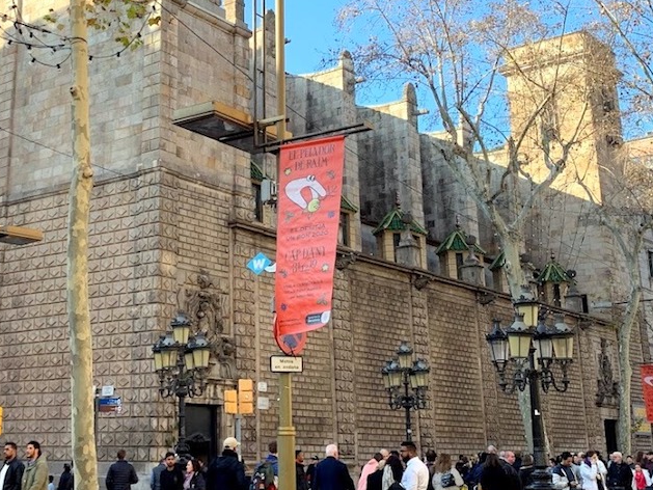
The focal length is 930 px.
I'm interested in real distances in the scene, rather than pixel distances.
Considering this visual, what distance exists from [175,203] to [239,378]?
14.1 feet

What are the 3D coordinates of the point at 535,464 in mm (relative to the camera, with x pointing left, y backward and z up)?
(-3116, -14890, -3299)

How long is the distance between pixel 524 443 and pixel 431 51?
1663cm

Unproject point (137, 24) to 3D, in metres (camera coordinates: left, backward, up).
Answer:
(5.00, -23.86, 5.85)

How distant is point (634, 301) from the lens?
2790 cm

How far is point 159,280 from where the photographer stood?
20233mm

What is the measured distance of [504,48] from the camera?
2407cm

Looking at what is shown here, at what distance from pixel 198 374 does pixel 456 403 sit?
1509cm

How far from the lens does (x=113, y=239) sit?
21405 mm

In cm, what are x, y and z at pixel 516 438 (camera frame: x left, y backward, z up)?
(-688, -3596, -705)

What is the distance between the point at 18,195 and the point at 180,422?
874 cm

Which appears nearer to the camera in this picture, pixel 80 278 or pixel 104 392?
pixel 80 278

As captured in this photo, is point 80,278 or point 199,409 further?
point 199,409

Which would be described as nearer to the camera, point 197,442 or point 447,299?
point 197,442

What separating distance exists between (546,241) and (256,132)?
3630 cm

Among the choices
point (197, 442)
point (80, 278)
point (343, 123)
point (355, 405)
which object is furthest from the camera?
point (343, 123)

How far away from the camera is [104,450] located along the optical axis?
67.0 ft

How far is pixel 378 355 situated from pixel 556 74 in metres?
9.84

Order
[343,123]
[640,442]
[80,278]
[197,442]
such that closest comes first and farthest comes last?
[80,278]
[197,442]
[343,123]
[640,442]

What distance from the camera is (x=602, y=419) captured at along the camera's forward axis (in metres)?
40.7

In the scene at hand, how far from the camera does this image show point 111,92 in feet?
73.7

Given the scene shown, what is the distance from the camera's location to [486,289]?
3553 centimetres

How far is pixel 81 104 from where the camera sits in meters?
7.13
